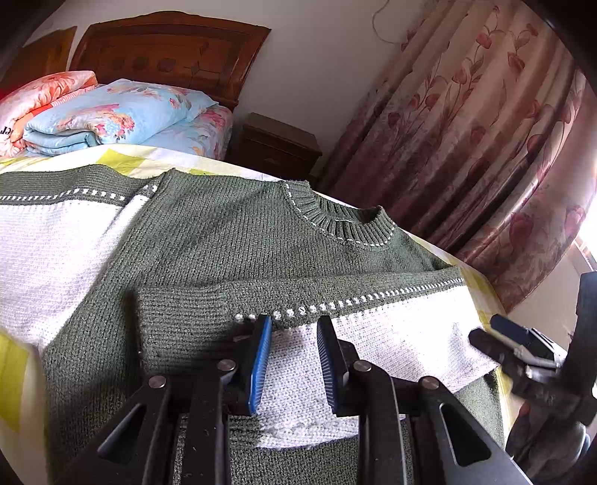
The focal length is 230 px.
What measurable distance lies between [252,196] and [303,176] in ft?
3.88

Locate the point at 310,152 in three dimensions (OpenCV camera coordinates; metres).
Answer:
(0.093, -0.611, 1.197)

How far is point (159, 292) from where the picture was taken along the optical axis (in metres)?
0.10

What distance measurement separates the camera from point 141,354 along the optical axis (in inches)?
3.23

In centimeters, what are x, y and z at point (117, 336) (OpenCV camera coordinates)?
(-8.5, 3.7, 8.2)

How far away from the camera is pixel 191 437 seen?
42 mm

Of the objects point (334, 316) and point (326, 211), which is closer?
point (334, 316)

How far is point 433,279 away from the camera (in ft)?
0.76

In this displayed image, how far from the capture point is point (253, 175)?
0.828 feet

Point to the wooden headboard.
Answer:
[168,49]

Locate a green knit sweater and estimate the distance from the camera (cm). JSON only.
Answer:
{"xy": [224, 239], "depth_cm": 15.4}

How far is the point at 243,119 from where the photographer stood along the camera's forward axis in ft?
4.33

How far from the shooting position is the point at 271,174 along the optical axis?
1.28 m

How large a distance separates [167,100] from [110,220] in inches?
31.23

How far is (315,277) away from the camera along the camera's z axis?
16.4 cm

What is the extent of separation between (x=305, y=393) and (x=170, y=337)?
0.07 m

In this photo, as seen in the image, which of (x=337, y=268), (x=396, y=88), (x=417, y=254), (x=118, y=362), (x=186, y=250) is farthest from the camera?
(x=396, y=88)

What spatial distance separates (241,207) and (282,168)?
1.17 metres

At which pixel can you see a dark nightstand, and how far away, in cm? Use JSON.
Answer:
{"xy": [276, 146], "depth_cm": 115.7}

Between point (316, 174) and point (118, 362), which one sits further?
point (316, 174)
